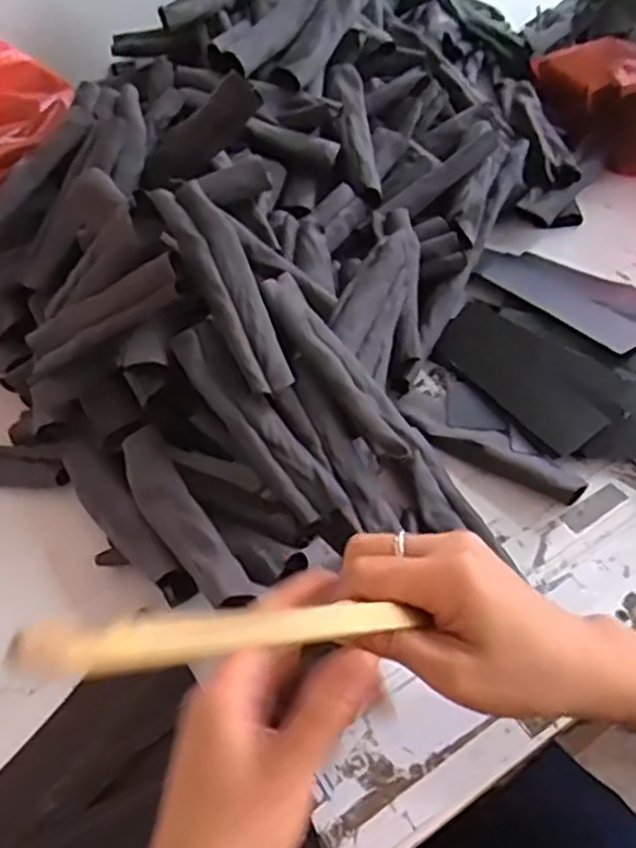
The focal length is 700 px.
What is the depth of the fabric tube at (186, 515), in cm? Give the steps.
Endpoints: (126, 437), (240, 604)
True span ≈ 13.0 cm
Apparent span = √((240 - 126)² + (604 - 437)²) = 202 px
Depth = focal length × true span / apparent span = 700 × 13.0 / 202 = 45.0 cm
